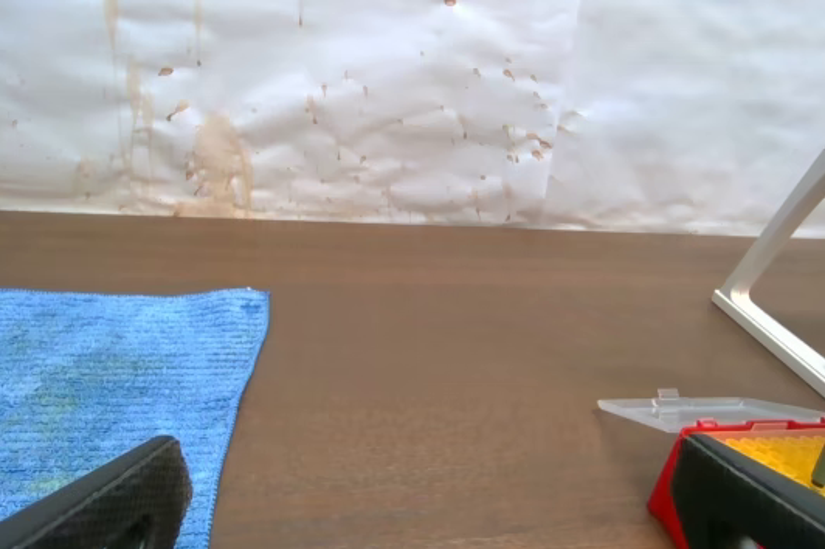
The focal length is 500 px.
the blue cloth at (75, 372) ahead of fingertips along the gripper's pointing direction (centimeters): 19
required lateral move for the blue cloth at (75, 372): left
